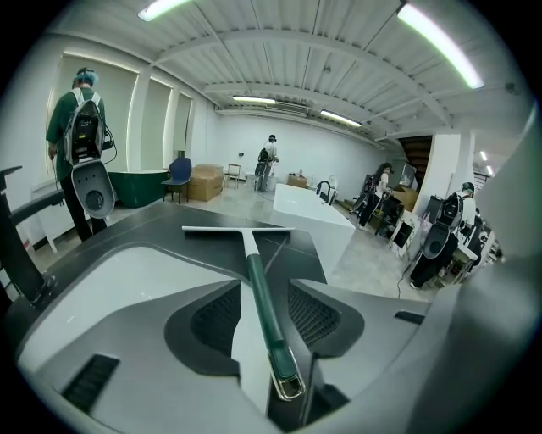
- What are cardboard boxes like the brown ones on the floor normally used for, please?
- Storing or carrying things.
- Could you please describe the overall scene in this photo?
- This is a wide, fisheye view of a bright indoor room with white walls and long ceiling lights, where several people wearing backpack-like gear are standing or working. In the foreground, a T-shaped tool with a dark green handle lies near the gripper. Chairs, cardboard boxes and other items are spread around the room.
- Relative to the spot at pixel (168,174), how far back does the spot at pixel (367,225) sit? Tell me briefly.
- Estimated 2.3ft.
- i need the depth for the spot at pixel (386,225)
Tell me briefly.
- Estimated at 8.0ft.
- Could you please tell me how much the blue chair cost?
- Sorry, the photo can't show that.
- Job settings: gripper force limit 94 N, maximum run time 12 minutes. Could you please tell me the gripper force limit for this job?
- 94 N.
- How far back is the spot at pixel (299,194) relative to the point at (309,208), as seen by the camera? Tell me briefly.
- The spot at pixel (299,194) is farther by 1.8ft.
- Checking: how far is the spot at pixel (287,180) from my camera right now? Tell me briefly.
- It's roughly 14.1ft from the lens.
